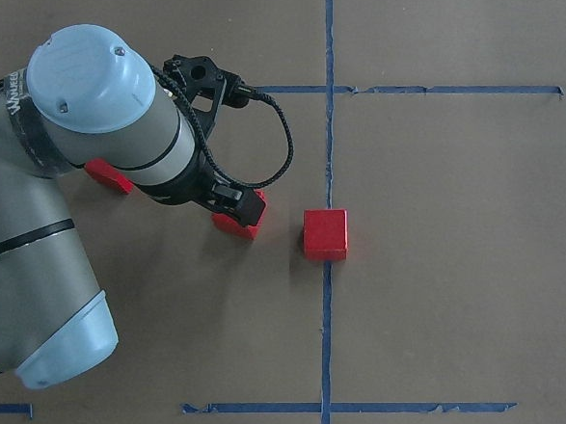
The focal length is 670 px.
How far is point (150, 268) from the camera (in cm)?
81.3
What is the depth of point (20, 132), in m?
0.479
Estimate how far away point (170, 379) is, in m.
0.766
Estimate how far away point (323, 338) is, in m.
0.783
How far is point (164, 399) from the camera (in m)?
0.759
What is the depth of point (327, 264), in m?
0.817
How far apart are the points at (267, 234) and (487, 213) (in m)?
0.273
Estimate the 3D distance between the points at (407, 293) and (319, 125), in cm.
24.3
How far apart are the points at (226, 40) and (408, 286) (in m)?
0.414
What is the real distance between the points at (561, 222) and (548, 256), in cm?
4.9
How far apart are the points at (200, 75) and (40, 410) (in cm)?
43.0
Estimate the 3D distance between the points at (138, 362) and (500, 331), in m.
0.420
